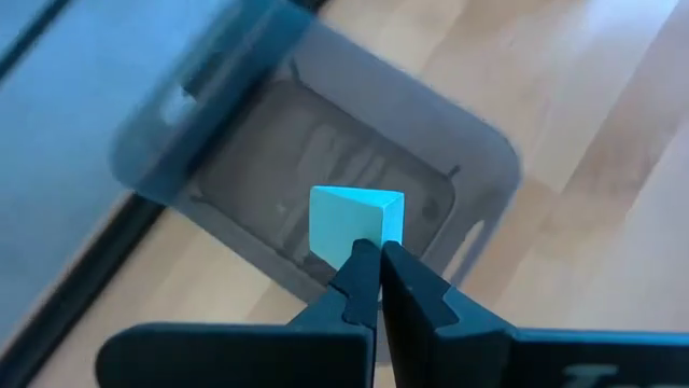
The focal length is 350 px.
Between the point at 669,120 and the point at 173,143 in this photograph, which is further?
the point at 669,120

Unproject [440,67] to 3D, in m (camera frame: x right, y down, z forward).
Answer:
(0.074, -0.104, 0.277)

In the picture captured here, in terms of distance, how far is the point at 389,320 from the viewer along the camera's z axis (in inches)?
3.43

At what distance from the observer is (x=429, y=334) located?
0.191 feet

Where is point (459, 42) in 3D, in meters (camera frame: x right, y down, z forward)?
(0.090, -0.126, 0.279)

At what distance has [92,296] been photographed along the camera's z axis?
0.255 metres

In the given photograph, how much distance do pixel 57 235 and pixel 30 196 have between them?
0.044m

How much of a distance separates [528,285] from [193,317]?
0.794ft

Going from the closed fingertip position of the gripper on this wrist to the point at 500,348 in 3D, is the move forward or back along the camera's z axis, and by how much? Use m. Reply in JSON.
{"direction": "back", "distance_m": 0.073}

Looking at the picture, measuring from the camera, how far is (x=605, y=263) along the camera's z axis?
0.245 meters

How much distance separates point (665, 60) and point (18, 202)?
51.9 cm

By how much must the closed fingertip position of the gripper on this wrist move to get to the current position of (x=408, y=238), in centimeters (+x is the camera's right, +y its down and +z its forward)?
(3.4, 1.0, 14.5)

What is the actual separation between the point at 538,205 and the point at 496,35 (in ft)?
0.459

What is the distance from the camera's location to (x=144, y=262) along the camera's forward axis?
26.1 cm

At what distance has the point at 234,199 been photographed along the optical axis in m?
0.262

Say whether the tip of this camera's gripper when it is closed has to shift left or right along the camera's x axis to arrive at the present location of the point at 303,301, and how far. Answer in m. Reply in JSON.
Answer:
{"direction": "left", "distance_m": 0.042}

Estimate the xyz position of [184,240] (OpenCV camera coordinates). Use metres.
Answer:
(-0.123, 0.032, 0.262)

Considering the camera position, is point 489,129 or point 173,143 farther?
point 489,129

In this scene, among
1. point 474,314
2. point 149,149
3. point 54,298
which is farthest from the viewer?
point 54,298

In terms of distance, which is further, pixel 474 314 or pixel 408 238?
pixel 408 238

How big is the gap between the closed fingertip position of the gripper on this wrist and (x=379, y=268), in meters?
0.026

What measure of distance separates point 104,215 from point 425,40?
0.285 m

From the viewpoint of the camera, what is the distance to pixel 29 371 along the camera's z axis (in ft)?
0.797

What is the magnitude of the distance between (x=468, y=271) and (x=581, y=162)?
0.119 metres

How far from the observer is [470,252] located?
0.252 metres

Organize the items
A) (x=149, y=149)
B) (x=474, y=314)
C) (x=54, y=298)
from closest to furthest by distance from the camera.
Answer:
1. (x=474, y=314)
2. (x=149, y=149)
3. (x=54, y=298)

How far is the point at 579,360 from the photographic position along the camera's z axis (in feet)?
0.115
